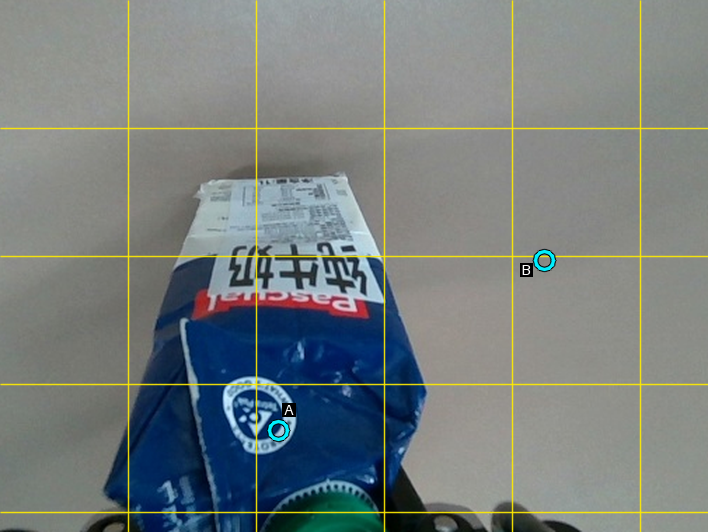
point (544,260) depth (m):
0.330
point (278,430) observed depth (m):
0.120
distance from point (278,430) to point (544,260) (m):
0.250
